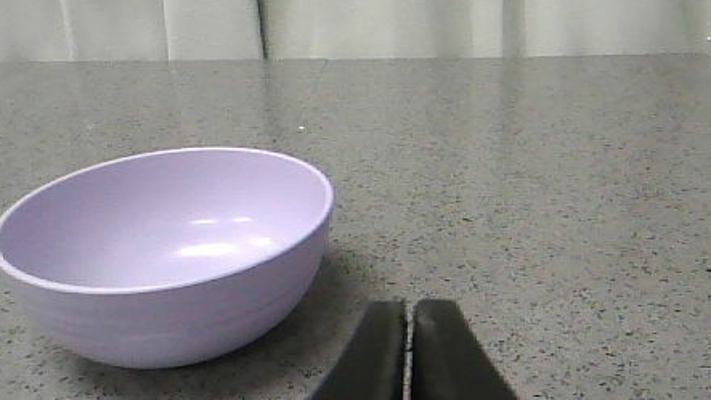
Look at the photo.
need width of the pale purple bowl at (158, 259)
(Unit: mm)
around 112 millimetres
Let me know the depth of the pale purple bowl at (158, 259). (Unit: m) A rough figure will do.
around 0.37 metres
